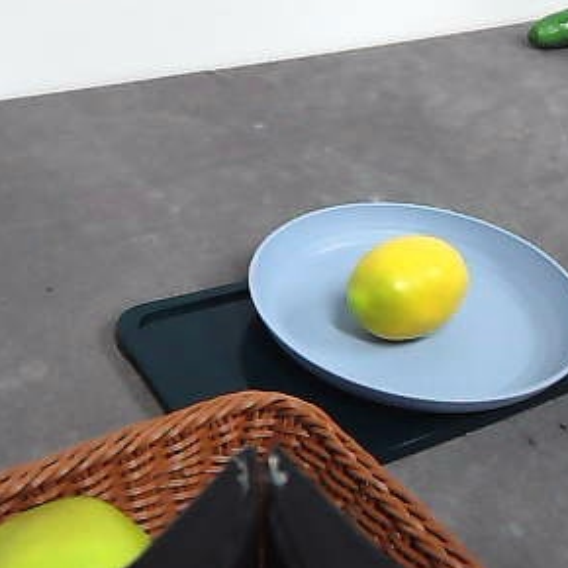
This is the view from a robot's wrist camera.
Which side of the image is free of the lemon, right or left? -> left
Taking x to grow rightward, would the offset dx = x_object - x_centre for the lemon be positive or negative? -> positive
